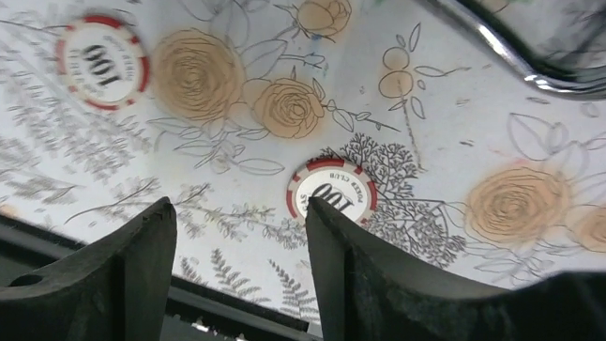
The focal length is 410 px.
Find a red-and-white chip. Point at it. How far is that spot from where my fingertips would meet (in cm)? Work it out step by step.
Where the fingertips would meet: pixel (240, 206), depth ~ 14.9 cm
Red-and-white chip: pixel (102, 60), depth ~ 17.1 cm
Forward = object depth - fingertip depth = 17.1 - 14.9 = 2.2 cm
Right of the fingertips ~ -5.9 cm
Down from the fingertips ~ -5.9 cm
Total distance = sqrt(forward**2 + right**2 + down**2) = sqrt(2.2**2 + (-5.9)**2 + (-5.9)**2) = 8.6 cm
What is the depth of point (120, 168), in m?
0.197
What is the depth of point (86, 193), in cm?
20.8
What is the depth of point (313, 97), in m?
0.165
